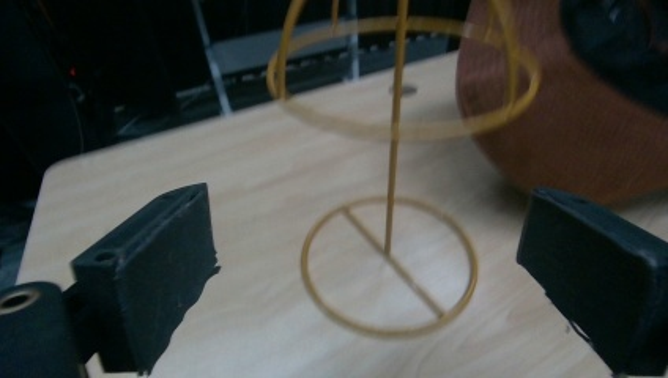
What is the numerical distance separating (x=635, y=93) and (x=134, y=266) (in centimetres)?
31.9

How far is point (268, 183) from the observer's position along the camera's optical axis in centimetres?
42.4

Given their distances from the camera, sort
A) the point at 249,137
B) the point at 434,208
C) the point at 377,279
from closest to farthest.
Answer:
the point at 377,279
the point at 434,208
the point at 249,137

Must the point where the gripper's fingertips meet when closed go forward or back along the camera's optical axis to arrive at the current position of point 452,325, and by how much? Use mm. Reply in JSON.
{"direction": "forward", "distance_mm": 152}

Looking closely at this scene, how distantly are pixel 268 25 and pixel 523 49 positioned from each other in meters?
1.937

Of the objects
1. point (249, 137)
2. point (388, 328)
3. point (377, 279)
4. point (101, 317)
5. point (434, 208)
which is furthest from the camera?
point (249, 137)

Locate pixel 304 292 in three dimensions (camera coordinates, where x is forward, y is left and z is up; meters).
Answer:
(0.301, 0.026, -0.090)

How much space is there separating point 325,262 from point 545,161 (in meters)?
0.215

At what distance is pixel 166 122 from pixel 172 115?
179 millimetres

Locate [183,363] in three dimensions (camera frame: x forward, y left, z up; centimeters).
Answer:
(26.0, 11.5, -13.3)

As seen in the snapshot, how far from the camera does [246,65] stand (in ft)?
5.819

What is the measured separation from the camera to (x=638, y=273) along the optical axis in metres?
0.062

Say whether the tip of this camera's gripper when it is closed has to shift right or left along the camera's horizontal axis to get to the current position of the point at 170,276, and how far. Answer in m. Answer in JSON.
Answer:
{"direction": "left", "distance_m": 0.045}

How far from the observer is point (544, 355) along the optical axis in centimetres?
24.2

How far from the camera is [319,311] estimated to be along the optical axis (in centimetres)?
28.5

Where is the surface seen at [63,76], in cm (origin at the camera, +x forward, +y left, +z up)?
(121.9, 97.2, 40.7)

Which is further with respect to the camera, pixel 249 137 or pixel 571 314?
pixel 249 137

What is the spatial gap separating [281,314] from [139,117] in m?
1.948

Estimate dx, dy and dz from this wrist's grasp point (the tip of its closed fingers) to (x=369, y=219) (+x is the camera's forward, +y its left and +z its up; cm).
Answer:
(25.1, -2.8, -2.5)

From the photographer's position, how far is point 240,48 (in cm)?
171.9

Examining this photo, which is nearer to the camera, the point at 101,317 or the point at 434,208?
the point at 101,317

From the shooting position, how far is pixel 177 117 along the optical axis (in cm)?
187.1

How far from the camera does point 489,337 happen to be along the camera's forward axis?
0.256 metres

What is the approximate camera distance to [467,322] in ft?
0.874

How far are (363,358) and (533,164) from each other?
218mm

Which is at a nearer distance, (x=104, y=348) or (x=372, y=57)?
(x=104, y=348)

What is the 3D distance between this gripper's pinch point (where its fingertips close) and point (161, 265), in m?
0.063
